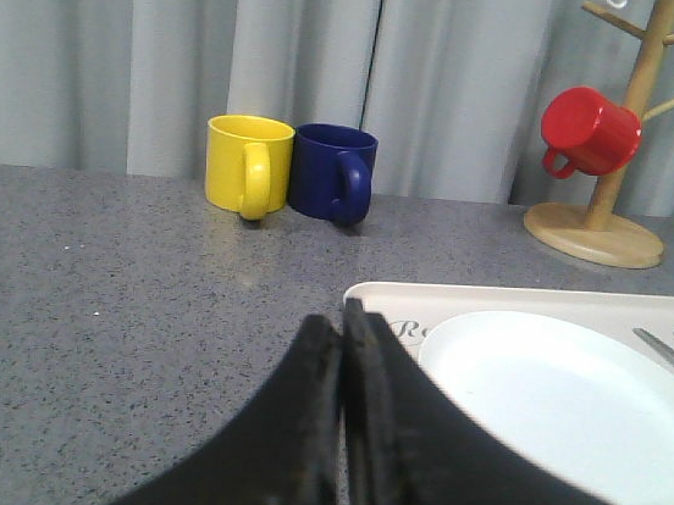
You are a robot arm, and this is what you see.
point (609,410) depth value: 40.3 centimetres
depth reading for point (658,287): 58.9 centimetres
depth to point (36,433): 32.0 centimetres
